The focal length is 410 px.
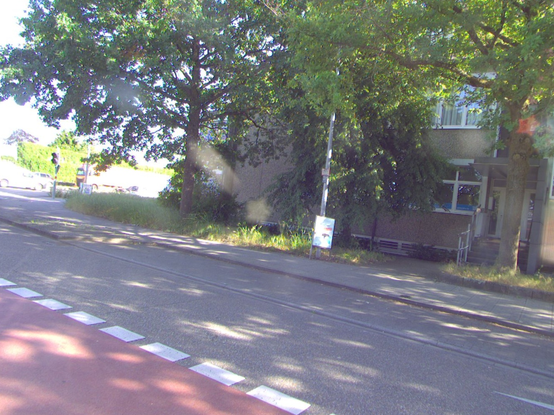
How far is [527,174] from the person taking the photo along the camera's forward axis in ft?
32.8

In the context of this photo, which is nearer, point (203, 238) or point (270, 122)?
point (203, 238)

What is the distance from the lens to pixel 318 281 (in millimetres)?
9051

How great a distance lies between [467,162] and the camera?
713 inches

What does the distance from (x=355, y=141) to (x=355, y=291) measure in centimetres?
676

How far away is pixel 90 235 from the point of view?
40.5 feet

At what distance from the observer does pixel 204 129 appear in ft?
72.1

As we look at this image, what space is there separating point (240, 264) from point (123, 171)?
197 feet

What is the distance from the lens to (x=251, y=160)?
884 inches

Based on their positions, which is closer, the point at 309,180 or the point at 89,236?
the point at 89,236

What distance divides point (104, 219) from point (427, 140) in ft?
42.9

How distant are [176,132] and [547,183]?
16042 mm

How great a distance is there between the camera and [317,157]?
14.3 m

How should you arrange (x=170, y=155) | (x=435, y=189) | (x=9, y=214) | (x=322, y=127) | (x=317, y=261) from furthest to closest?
1. (x=170, y=155)
2. (x=9, y=214)
3. (x=435, y=189)
4. (x=322, y=127)
5. (x=317, y=261)

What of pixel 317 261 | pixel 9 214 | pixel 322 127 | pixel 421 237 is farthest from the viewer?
pixel 421 237

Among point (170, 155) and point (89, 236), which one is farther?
point (170, 155)

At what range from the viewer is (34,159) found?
63.3 meters

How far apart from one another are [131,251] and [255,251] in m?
3.51

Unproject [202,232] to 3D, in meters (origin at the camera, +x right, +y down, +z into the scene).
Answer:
(-2.61, 0.86, 14.72)

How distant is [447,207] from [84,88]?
15.8 metres

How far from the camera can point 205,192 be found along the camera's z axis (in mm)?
18231

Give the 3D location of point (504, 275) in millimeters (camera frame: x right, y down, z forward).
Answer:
(5604, 1622, 9768)

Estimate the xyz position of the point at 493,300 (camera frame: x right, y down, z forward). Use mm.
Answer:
(4662, 1934, 8561)
